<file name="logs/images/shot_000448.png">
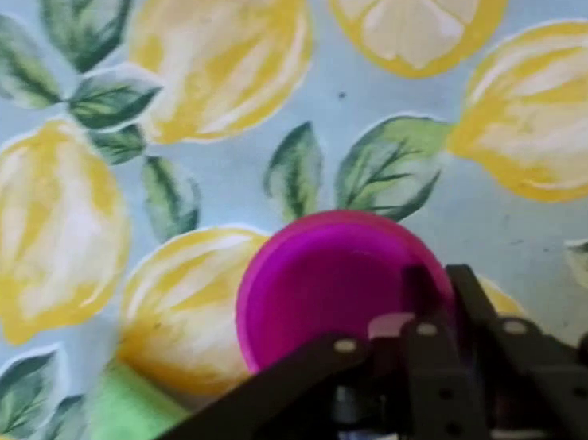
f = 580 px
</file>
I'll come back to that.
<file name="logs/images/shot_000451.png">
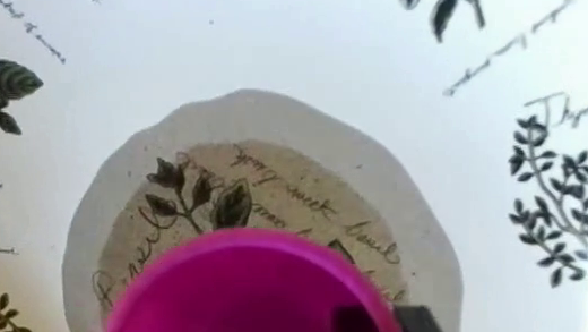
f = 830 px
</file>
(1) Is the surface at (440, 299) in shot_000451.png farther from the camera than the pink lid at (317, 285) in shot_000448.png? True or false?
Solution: True.
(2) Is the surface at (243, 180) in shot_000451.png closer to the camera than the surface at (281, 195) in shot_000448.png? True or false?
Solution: False.
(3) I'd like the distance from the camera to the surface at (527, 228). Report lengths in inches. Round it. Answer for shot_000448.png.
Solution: 9
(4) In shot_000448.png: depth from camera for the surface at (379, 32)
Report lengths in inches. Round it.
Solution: 9
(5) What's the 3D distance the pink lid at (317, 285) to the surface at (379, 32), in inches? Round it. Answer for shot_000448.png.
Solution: 4
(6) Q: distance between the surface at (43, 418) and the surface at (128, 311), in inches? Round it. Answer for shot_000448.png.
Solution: 2
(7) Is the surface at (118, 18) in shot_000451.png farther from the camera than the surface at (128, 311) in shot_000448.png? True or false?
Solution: True.
